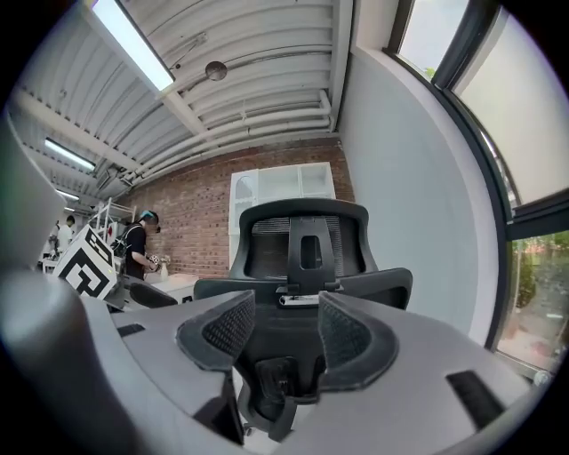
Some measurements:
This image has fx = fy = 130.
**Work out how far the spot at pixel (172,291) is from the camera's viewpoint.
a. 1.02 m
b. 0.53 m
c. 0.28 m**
a.

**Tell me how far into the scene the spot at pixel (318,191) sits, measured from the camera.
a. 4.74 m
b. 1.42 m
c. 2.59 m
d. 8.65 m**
b.

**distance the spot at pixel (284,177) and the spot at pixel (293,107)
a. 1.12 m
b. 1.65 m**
a.

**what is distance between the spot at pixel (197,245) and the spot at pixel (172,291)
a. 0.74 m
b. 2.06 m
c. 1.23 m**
a.

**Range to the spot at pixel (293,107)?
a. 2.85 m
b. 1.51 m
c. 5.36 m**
b.

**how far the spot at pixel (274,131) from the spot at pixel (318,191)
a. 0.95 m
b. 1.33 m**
a.

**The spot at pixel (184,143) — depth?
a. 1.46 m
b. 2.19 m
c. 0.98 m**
a.

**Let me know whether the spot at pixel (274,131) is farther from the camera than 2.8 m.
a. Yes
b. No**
b.

